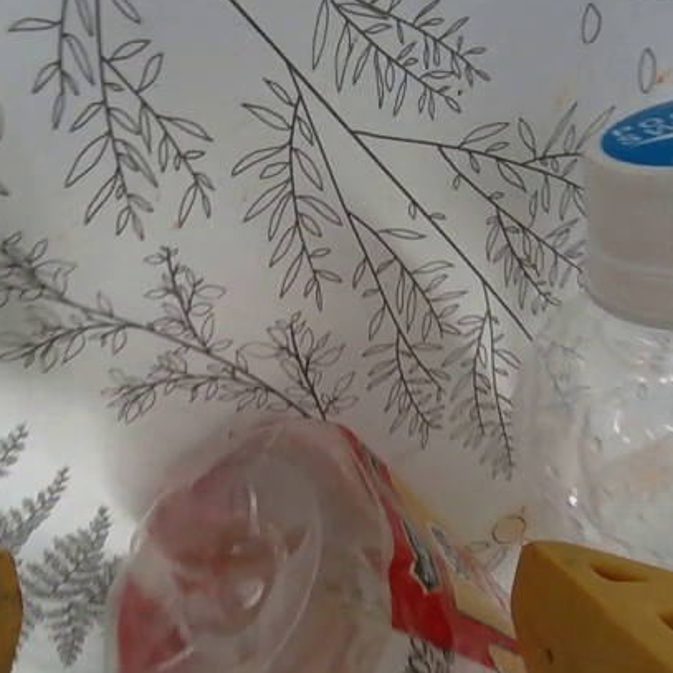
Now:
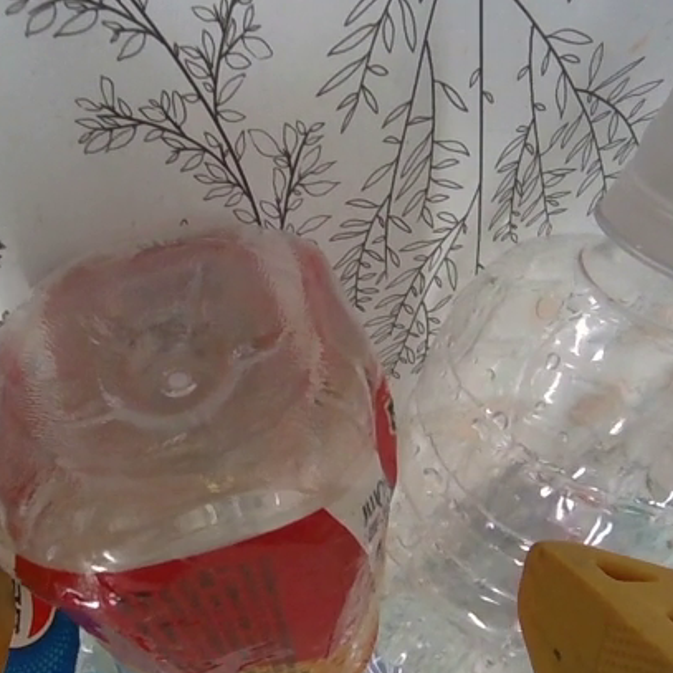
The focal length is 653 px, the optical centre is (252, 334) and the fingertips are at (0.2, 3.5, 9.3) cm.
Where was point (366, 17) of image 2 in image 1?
[283, 225]
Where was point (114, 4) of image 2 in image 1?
[91, 322]
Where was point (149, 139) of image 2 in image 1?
[168, 392]
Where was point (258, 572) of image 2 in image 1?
out of view
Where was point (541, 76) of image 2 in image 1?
[478, 174]
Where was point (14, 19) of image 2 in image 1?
[32, 367]
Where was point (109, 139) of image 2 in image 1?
[139, 406]
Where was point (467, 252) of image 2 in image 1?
[513, 335]
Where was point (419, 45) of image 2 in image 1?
[343, 218]
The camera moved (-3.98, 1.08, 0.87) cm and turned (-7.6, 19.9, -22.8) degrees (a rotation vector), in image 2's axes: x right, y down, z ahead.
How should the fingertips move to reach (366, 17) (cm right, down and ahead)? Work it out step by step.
Same point in image 1: (283, 225)
Lens distortion: small
Without the rotation = (283, 225) rotated by (7.6, -19.9, 22.8) degrees = (115, 105)
Disparity in x = 115 − 366 = -251 px
Pixels from centre = 115 − 252 = -137 px
Depth = (focal length × move right − pixels from centre × move ahead) ÷ disparity = (653 × (-3.98) − (-137) × 0.87) ÷ (-251) = (-2598.94 − (-119.19)) ÷ (-251) = -2479.75 ÷ (-251) = 9.9 cm
Right of the camera = (x − centre x) × depth ÷ focal length = (366 − 252) × 9.9 ÷ 653 = 1.7 cm
Down from the camera = (y − centre y) × depth ÷ focal length = (17 − 334) × 9.9 ÷ 653 = -4.8 cm
From the fingertips = (right, down, depth) − fingertips = (1.7, -4.8, 9.9) − (0.2, 3.5, 9.3) = (1.5, -8.3, 0.6) cm
If I closed now, would that point be between the fingertips? no
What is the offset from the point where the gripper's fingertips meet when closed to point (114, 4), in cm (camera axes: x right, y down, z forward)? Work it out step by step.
Same point in image 1: (91, 322)
Lens distortion: small
Without the rotation = (91, 322) rotated by (7.6, -19.9, 22.8) degrees = (-143, 103)
Disparity in x = -143 − 114 = -257 px
Pixels from centre = -143 − 252 = -395 px
Depth = (focal length × move right − pixels from centre × move ahead) ÷ disparity = (653 × (-3.98) − (-395) × 0.87) ÷ (-257) = (-2598.94 − (-343.65)) ÷ (-257) = -2255.29 ÷ (-257) = 8.8 cm
Right of the camera = (x − centre x) × depth ÷ focal length = (114 − 252) × 8.8 ÷ 653 = -1.9 cm
Down from the camera = (y − centre y) × depth ÷ focal length = (4 − 334) × 8.8 ÷ 653 = -4.4 cm
From the fingertips = (right, down, depth) − fingertips = (-1.9, -4.4, 8.8) − (0.2, 3.5, 9.3) = (-2.1, -7.9, -0.5) cm
If I closed now, would that point be between the fingertips? no
